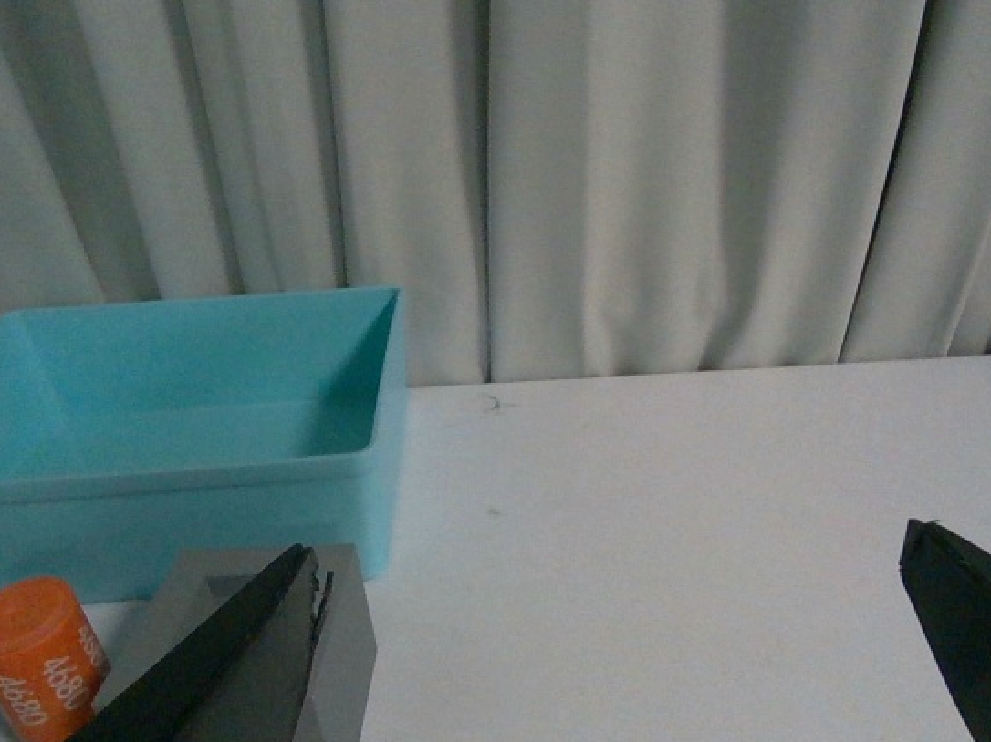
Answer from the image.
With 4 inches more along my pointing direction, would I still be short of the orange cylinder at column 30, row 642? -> yes
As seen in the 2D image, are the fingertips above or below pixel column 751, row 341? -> below
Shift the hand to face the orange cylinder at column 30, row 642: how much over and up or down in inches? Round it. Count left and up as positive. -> (9, -7)
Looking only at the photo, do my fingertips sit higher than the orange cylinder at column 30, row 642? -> yes
